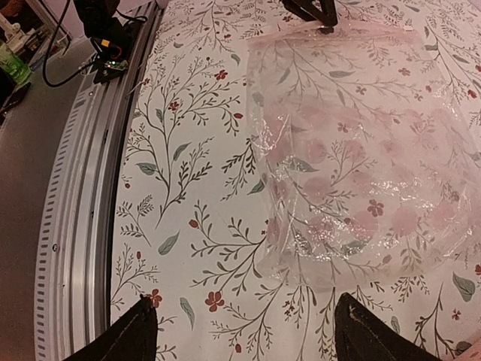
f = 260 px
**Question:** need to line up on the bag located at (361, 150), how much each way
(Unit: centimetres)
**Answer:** Go 12.0 centimetres to the right and 1.1 centimetres up.

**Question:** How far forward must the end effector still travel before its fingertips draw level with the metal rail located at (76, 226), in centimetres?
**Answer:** Around 16.6 centimetres forward.

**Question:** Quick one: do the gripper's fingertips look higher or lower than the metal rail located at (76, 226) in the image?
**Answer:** The gripper's fingertips are lower in the image.

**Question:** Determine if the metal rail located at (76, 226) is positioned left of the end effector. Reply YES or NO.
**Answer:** YES

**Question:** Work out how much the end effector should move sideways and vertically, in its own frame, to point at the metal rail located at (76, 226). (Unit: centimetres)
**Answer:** Aligning the claw with the metal rail located at (76, 226) in the gripper's frame takes 21.4 centimetres to the left and 8.8 centimetres down.

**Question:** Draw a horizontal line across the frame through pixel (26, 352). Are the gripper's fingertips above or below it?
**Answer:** In the frame, the gripper's fingertips are above pixel (26, 352).

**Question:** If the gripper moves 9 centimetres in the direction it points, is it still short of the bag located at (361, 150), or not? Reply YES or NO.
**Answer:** YES

